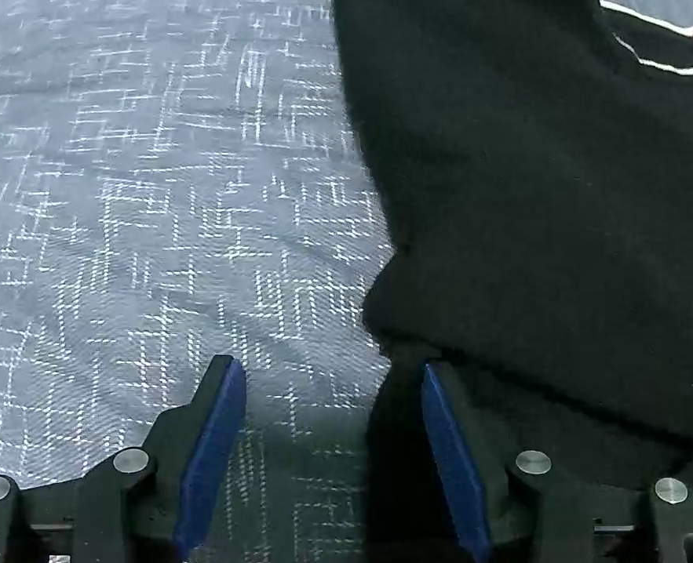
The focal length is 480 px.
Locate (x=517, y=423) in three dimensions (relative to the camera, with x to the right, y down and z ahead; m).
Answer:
(0.048, 0.041, 0.127)

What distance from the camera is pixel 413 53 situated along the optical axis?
175mm

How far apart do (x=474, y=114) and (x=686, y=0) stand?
39.6 cm

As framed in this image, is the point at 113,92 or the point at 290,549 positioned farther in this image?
the point at 113,92

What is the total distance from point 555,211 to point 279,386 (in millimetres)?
102

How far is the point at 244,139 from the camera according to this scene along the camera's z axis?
0.163m

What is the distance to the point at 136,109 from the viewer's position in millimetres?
163

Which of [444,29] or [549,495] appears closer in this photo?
[549,495]

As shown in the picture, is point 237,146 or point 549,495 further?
point 237,146

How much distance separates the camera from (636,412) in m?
0.126

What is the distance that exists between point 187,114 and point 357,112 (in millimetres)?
63

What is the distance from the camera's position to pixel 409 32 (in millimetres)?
181

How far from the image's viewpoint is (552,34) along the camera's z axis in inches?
7.63

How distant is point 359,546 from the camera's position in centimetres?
11.4

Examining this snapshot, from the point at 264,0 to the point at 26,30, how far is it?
0.406ft

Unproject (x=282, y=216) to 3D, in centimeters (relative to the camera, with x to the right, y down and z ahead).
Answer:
(-2.0, -2.0, 15.1)

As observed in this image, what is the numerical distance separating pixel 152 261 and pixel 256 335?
39mm

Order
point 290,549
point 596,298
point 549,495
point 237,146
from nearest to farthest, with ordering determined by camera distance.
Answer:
1. point 549,495
2. point 290,549
3. point 596,298
4. point 237,146

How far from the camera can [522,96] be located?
17.5 cm

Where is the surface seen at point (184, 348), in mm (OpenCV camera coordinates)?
(-44, 19, 128)

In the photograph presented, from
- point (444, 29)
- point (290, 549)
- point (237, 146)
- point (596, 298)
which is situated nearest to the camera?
point (290, 549)

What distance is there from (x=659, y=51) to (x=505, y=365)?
0.264 meters

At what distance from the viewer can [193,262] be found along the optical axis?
0.140 metres
